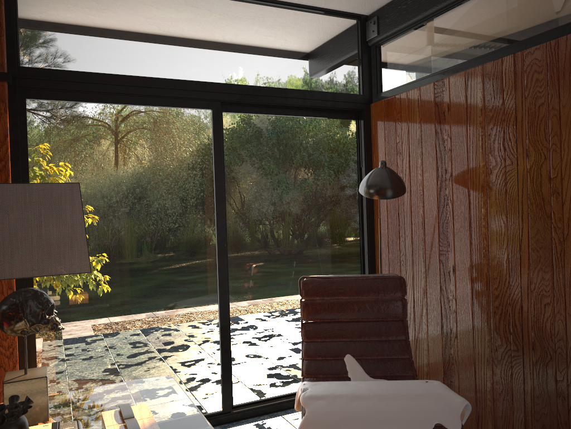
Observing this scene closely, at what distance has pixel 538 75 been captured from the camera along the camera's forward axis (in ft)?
7.38

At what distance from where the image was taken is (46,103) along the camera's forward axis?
256cm

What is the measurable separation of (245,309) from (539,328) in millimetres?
1626

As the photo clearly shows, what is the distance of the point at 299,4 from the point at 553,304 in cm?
229

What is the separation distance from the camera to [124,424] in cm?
141

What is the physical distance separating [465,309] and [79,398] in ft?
6.45

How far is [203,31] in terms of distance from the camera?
2.92m

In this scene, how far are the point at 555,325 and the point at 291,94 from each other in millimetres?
1959

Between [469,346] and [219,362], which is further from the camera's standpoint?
[219,362]

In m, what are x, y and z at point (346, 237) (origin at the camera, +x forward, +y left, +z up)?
(3.40, -0.42, -0.16)

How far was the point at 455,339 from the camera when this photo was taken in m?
2.77

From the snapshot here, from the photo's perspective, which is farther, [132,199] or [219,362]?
[219,362]

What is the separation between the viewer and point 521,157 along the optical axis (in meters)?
2.35

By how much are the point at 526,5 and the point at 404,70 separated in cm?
89

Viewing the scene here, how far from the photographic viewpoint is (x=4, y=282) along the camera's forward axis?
2.40m

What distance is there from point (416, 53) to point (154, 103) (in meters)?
1.60

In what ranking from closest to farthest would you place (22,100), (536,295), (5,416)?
1. (5,416)
2. (536,295)
3. (22,100)

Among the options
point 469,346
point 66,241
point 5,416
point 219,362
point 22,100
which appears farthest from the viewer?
point 219,362

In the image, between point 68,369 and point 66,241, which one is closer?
point 66,241

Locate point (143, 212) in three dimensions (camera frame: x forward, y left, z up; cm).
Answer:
(276, 79, 1)

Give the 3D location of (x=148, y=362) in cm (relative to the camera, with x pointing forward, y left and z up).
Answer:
(277, 77, -83)

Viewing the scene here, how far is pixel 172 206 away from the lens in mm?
2832

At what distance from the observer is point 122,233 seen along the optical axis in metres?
2.71
